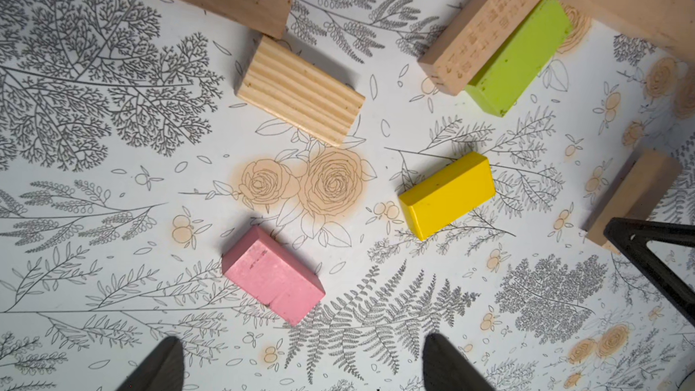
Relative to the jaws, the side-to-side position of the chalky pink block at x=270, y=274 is 0.016 m left.
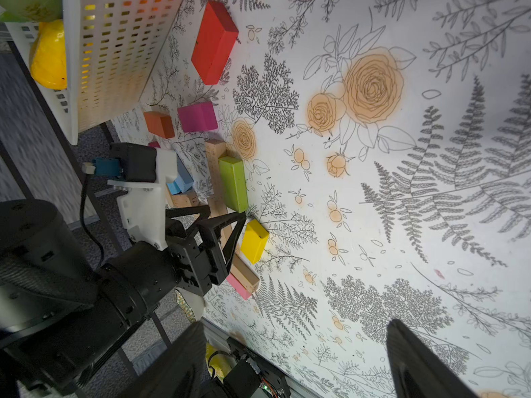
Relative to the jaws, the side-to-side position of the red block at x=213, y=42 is 0.074 m left.
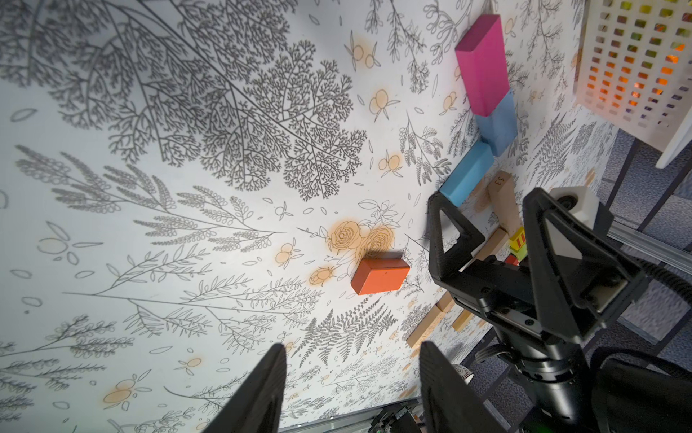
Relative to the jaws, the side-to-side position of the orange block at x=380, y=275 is 0.029 m right.
